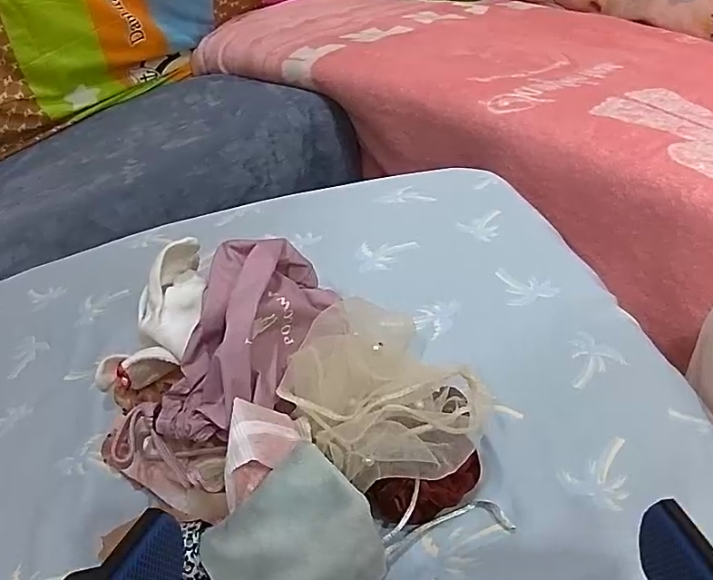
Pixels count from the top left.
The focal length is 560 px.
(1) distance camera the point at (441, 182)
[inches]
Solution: 21.9 inches
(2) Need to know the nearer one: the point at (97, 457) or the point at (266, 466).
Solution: The point at (266, 466)
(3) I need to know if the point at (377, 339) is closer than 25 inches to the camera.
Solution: Yes
